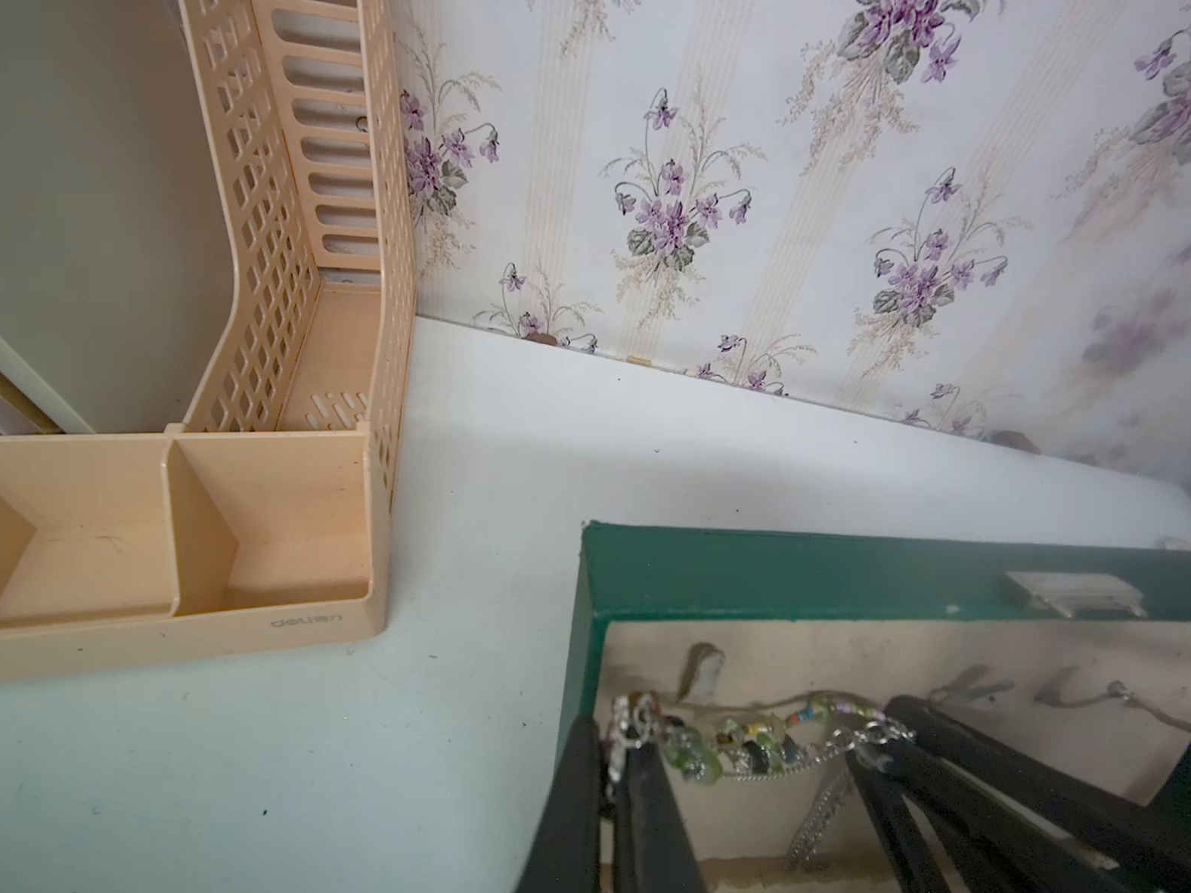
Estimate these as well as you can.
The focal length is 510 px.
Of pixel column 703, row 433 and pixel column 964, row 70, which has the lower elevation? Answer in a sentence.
The one that's lower is pixel column 703, row 433.
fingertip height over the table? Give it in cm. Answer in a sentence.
The tool tip's height over the table is 19.7 centimeters.
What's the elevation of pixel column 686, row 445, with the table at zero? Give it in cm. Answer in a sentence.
Pixel column 686, row 445 is 0.0 centimeters above the table.
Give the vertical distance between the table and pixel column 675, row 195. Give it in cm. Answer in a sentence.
Relative to the table, the height of pixel column 675, row 195 is 13.3 centimeters.
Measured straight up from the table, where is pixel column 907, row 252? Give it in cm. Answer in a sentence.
Pixel column 907, row 252 is 13.6 centimeters above the table.
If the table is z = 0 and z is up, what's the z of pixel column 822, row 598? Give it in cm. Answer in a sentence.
Pixel column 822, row 598 is 20.5 centimeters above the table.
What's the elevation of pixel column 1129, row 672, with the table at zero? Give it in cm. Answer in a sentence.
Pixel column 1129, row 672 is 17.4 centimeters above the table.
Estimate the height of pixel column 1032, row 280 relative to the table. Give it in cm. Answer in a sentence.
Relative to the table, the height of pixel column 1032, row 280 is 13.9 centimeters.
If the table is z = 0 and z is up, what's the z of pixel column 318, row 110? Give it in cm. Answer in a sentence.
Relative to the table, the height of pixel column 318, row 110 is 14.0 centimeters.
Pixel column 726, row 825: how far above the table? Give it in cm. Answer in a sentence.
Measured up from the table, pixel column 726, row 825 is at 11.3 centimeters.
